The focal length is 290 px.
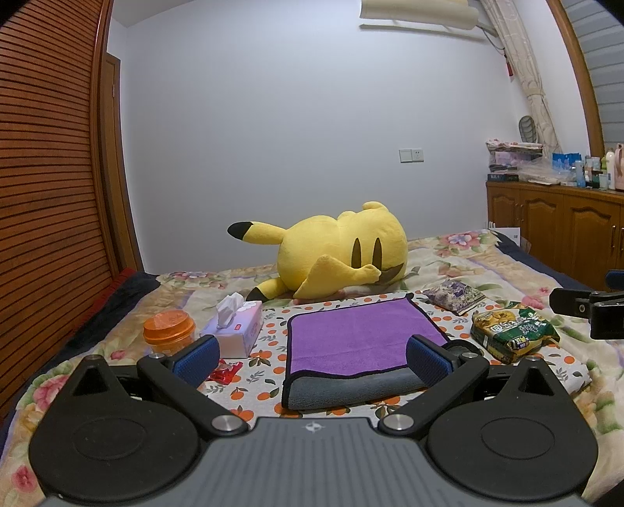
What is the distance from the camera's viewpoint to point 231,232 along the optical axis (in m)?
0.806

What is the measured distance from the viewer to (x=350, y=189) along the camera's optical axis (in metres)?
1.796

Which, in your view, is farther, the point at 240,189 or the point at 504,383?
the point at 240,189

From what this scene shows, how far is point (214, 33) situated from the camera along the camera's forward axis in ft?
4.680

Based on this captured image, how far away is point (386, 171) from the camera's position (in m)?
1.768

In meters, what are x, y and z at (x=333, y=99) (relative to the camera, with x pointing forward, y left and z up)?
(1.626, -0.123, 1.088)

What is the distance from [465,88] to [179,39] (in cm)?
210.0

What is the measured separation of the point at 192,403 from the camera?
66 mm

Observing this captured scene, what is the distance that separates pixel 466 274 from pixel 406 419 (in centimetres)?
88.9

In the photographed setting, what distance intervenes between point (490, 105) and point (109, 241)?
2.456 m

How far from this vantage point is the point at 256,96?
1597 millimetres

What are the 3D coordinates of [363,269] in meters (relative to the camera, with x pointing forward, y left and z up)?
(0.752, -0.127, 0.001)

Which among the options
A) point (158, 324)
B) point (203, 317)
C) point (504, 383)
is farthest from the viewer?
point (203, 317)

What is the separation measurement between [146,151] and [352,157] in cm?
141.1

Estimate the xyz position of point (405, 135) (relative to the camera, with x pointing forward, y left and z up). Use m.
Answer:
(1.703, -0.599, 0.886)

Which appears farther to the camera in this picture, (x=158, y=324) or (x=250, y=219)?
(x=250, y=219)

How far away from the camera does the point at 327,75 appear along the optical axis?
1.576 meters

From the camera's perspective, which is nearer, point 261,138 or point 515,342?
point 515,342

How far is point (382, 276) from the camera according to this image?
787 mm

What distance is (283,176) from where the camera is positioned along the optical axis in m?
1.757

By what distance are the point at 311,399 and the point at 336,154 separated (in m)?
1.647

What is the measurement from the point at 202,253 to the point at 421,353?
6.334 feet

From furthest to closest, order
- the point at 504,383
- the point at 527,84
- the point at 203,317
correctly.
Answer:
the point at 527,84
the point at 203,317
the point at 504,383
